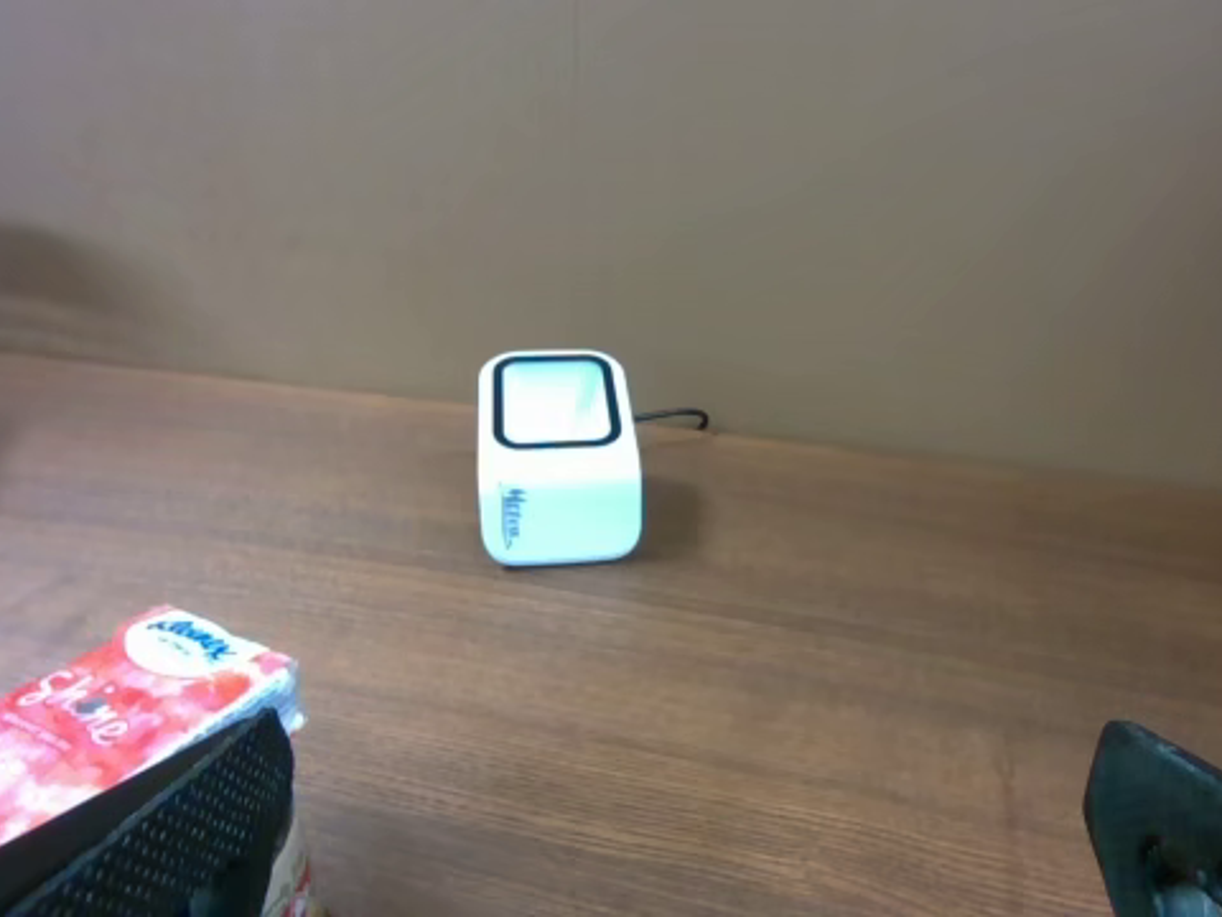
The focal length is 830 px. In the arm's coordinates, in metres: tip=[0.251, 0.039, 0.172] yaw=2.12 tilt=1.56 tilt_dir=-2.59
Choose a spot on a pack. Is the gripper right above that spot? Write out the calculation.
Pack: at (108, 722)
Going straight down, the gripper lands: below the picture
Offset right in the picture ≈ -0.137 m
Offset up in the picture ≈ 0.078 m
Picture right, in the arm's axes = (cos(yaw), sin(yaw)) = (cos(2.12), sin(2.12)) = (-0.522, 0.853)
Picture up, in the arm's axes = (-sin(yaw), cos(yaw)) = (-0.853, -0.522)
Move = offset right * picture right + offset up * picture up = -0.137 * (-0.522, 0.853) + 0.078 * (-0.853, -0.522) = (0.005, -0.158) m
New position = tip + move = (0.251, 0.039) + (0.005, -0.158) = (0.256, -0.119) m
Length of the move = sqrt(0.005^2 + (-0.158)^2) = 0.158 m
Lined up (within 0.02 m)? 0.158 >= 0.02, so no
